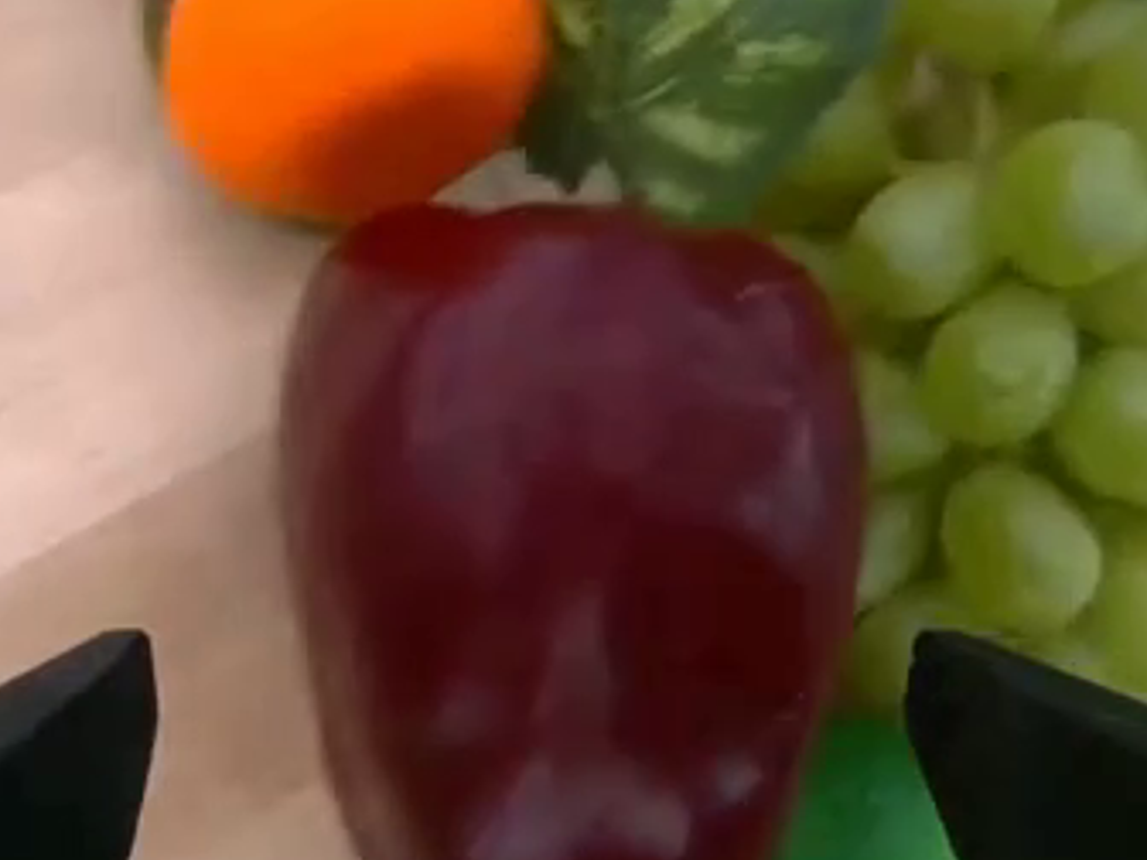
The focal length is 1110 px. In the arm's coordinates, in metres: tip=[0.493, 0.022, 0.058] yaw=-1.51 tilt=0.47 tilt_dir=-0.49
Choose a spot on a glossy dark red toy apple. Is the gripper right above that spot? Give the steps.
Glossy dark red toy apple: pixel (571, 438)
Where the gripper would land: (527, 690)
Gap right in the picture ≈ 0.000 m
Gap up in the picture ≈ 0.024 m
Picture right, in the arm's axes = (cos(yaw), sin(yaw)) = (cos(-1.51), sin(-1.51)) = (0.061, -0.998)
Picture up, in the arm's axes = (-sin(yaw), cos(yaw)) = (0.998, 0.061)
Move = gap right × picture right + gap up × picture up = 0.000 × (0.061, -0.998) + 0.024 × (0.998, 0.061) = (0.024, 0.001) m
Goal = tip + move = (0.493, 0.022) + (0.024, 0.001) = (0.517, 0.023) m
Length of the move = √(0.024² + 0.001²) = 0.024 m
Lined up (within 0.02 m)? 0.024 ≥ 0.02, so no
